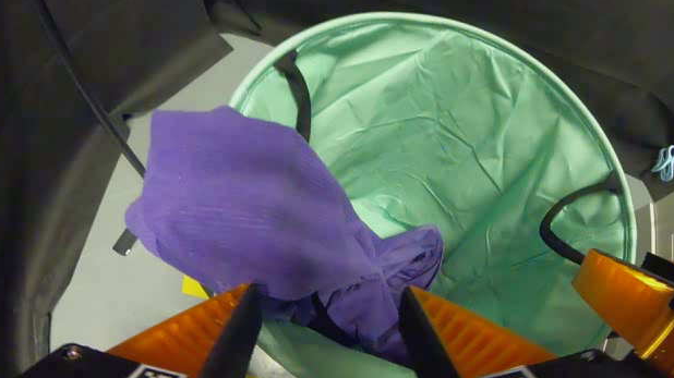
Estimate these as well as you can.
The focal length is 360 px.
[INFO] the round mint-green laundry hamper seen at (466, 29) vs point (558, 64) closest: The round mint-green laundry hamper seen at (466, 29).
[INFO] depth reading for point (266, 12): 0.701 meters.
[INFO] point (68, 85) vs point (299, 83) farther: Point (68, 85).
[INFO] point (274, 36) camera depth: 0.729 meters.
